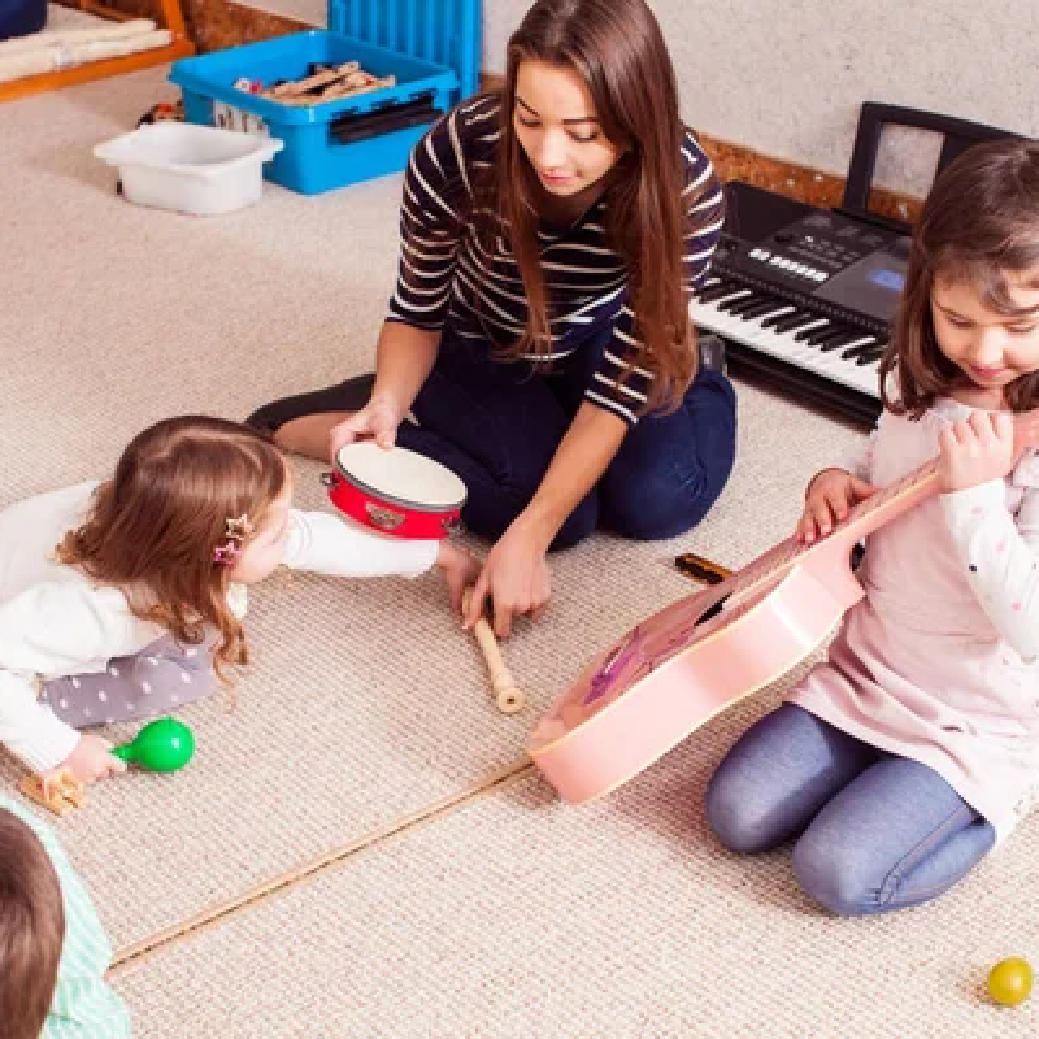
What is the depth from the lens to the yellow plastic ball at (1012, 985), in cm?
157.8
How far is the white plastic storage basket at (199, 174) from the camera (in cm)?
328.3
